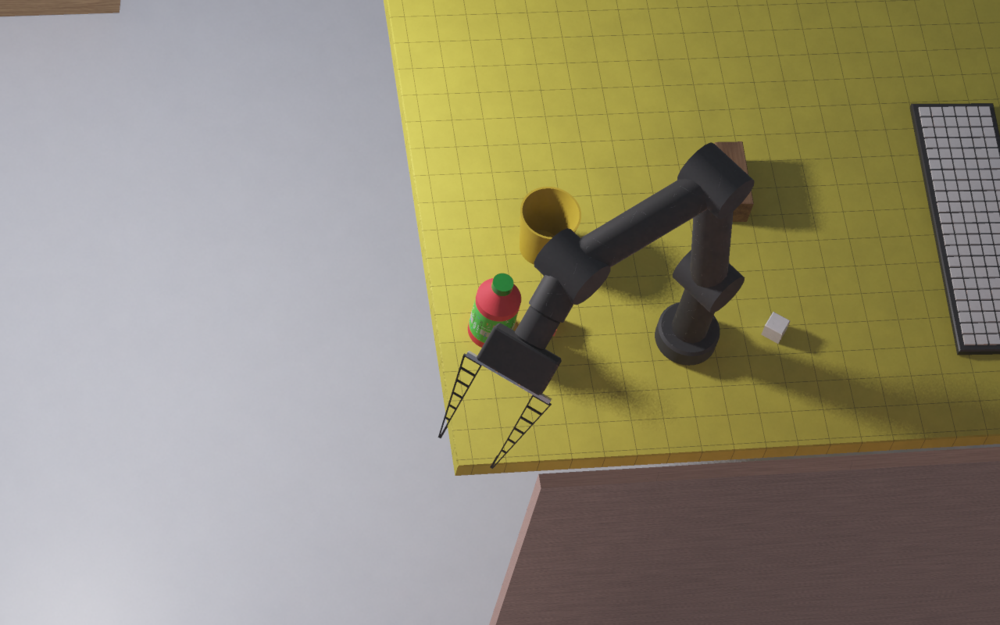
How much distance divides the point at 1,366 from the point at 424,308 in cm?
70.6

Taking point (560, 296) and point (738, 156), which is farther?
point (738, 156)

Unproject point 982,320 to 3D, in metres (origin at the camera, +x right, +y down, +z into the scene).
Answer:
(0.707, 0.012, 5.102)

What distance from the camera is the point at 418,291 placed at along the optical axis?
19.023 ft

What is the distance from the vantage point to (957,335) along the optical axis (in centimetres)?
508.7

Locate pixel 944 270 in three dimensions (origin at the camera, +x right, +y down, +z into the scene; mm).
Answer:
(657, -62, 5142)

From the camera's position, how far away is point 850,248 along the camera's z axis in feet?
16.911

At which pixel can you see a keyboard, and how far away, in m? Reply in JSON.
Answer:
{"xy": [965, 214], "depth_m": 5.194}

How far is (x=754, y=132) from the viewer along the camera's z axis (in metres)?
5.236

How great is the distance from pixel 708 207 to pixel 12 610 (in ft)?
4.790

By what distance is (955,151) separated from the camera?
5.251 metres

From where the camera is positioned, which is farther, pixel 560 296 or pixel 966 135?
pixel 966 135

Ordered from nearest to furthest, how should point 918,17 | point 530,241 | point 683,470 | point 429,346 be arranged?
1. point 683,470
2. point 530,241
3. point 918,17
4. point 429,346

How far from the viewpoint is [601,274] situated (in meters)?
4.558

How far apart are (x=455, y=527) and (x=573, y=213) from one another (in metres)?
0.764

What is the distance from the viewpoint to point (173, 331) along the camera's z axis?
18.674 ft

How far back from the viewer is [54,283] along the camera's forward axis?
5705 mm

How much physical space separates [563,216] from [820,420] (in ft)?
1.556

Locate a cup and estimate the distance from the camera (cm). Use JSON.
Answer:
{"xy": [545, 219], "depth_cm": 506.8}
